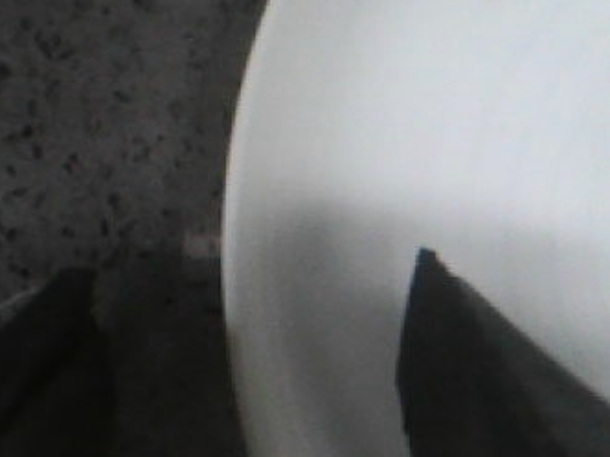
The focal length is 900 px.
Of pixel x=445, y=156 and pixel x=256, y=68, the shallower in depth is pixel x=256, y=68.
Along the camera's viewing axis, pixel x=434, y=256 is 130 mm out.
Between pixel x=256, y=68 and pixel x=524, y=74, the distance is 51 mm.
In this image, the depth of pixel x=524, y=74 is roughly 148 mm.
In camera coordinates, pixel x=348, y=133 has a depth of 135 mm.
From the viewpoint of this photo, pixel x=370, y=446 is 137 mm away.
